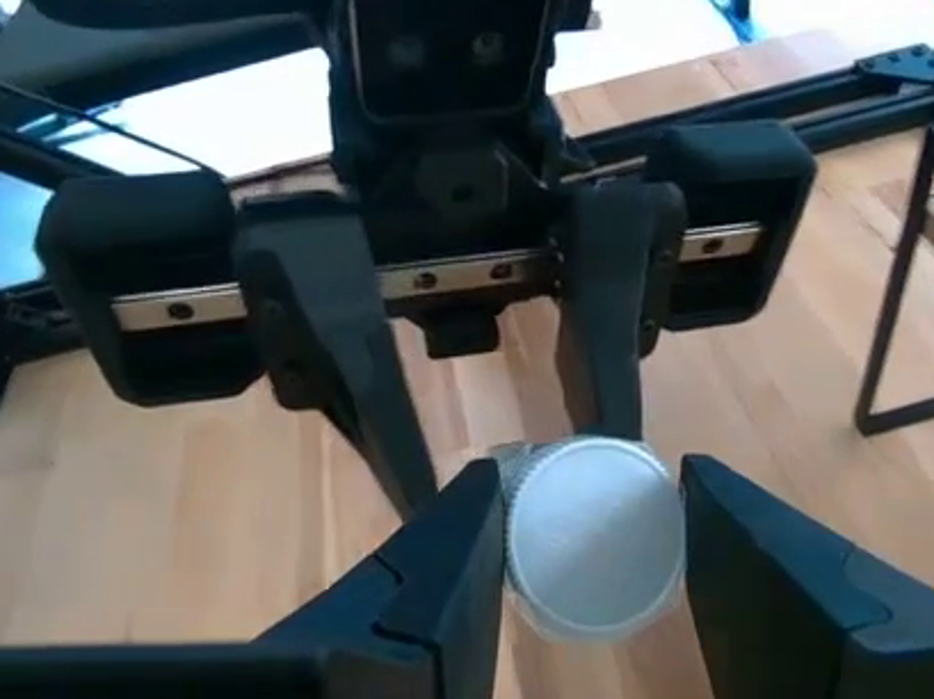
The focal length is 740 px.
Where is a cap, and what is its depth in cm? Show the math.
Pixel: (594, 505)
Edge pixels: (587, 436), (602, 637)
Size in the image = √((602 − 587)² + (637 − 436)²) = 202 px
Physical size ≈ 2.7 cm
Distance = focal length × physical size ÷ size in the image = 740 × 2.7 ÷ 202 = 9.9 cm
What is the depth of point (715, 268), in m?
0.197
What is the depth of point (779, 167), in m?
0.185
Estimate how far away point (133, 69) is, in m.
0.764
